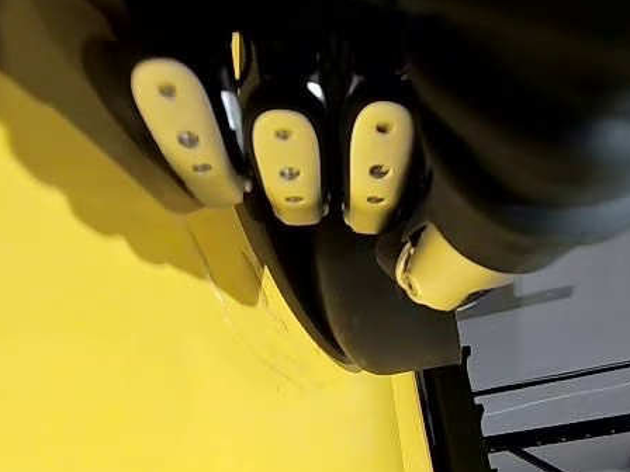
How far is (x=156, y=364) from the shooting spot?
0.081 metres

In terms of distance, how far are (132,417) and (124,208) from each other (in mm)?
40

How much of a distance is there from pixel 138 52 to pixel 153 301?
0.045 metres

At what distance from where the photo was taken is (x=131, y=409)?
0.073 m

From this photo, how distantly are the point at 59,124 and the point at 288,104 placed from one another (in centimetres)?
4.0

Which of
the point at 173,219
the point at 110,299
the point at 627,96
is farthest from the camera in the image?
the point at 173,219

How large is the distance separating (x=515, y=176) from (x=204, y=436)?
7.7cm

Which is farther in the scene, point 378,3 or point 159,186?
point 159,186

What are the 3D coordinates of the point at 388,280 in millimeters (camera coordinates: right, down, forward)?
(22, 13, 123)

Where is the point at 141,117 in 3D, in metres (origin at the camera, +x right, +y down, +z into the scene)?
(-0.034, -0.023, 0.090)

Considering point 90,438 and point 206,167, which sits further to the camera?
point 206,167

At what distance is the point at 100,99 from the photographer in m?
0.090

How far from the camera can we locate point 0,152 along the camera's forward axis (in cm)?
6.9

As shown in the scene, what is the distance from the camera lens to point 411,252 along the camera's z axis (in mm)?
93

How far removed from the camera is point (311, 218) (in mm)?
107

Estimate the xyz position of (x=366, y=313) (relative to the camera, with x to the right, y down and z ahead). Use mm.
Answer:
(16, 24, 128)

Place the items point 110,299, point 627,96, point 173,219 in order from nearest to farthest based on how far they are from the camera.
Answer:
1. point 627,96
2. point 110,299
3. point 173,219

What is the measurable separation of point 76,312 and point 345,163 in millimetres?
56

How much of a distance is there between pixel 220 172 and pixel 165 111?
0.017 m

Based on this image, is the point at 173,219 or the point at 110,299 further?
the point at 173,219

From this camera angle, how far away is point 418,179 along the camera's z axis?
91 millimetres

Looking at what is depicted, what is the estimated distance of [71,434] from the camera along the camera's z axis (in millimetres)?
63

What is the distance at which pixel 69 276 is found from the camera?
72mm
